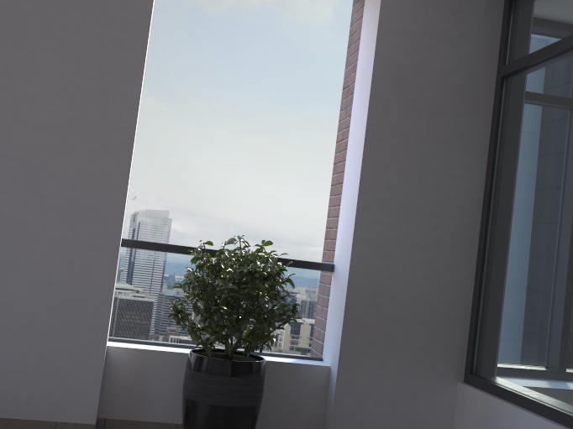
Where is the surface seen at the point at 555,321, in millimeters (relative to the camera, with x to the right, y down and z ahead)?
(1312, 524, 3617)

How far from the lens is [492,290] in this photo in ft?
14.0

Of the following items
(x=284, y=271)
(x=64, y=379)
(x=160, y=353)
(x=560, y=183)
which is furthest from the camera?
(x=284, y=271)

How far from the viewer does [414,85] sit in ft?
14.5

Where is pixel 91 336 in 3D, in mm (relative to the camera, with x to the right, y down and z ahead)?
(-1046, 653, 4010)

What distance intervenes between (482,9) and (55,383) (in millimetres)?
3287

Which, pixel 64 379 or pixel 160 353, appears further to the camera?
pixel 160 353

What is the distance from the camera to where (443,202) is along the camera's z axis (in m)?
4.44

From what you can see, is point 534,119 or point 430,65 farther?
point 430,65

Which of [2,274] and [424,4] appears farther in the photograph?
[424,4]

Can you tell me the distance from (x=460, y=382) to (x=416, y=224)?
3.20 feet

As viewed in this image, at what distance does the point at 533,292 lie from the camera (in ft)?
12.6

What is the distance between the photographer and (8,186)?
3.95 metres

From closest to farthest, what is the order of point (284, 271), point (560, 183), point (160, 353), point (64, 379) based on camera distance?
point (560, 183) → point (64, 379) → point (160, 353) → point (284, 271)

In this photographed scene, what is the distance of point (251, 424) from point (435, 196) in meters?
1.70

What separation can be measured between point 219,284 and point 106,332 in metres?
0.67

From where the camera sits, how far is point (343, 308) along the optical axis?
432 cm

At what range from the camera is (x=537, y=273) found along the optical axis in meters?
3.84

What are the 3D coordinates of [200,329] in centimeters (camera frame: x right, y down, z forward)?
(-47, 63, 409)

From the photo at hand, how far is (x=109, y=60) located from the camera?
4.07 m

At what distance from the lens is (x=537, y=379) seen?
3.71 m

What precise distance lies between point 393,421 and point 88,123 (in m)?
2.41

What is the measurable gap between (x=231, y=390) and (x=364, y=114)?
5.83 feet
